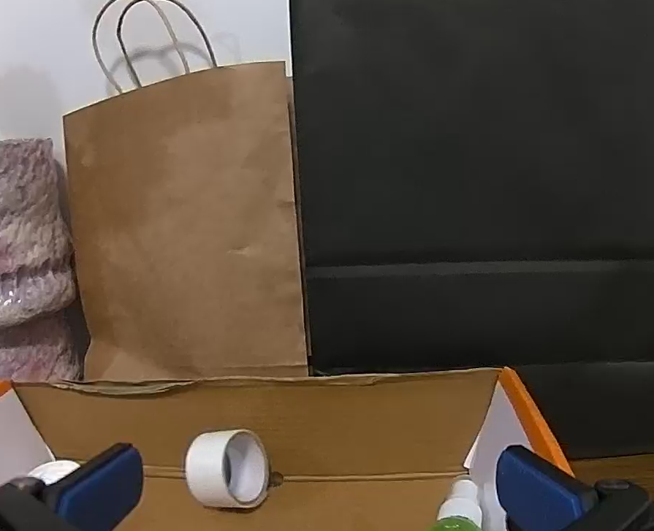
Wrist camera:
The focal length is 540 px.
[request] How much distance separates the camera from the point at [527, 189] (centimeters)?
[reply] 29.8
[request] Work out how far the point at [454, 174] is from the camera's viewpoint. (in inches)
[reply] 12.0
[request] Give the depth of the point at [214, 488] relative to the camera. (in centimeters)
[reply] 27.5
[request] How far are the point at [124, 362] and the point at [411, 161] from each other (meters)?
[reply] 0.282
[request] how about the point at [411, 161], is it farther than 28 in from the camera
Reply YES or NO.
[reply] NO.
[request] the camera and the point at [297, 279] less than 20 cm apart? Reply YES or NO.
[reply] NO.
